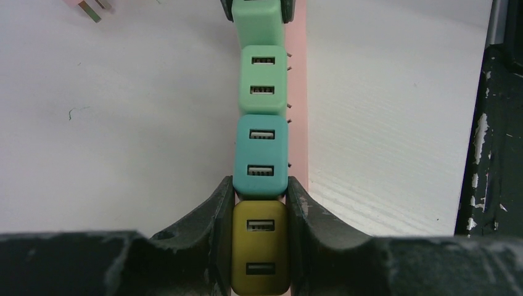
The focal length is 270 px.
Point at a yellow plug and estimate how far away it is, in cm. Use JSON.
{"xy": [260, 277], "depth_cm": 11.0}
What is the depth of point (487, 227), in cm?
19.1
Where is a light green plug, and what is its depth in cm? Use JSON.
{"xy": [256, 13], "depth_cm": 13.4}
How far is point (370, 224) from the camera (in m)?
0.190
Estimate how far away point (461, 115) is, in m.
0.221
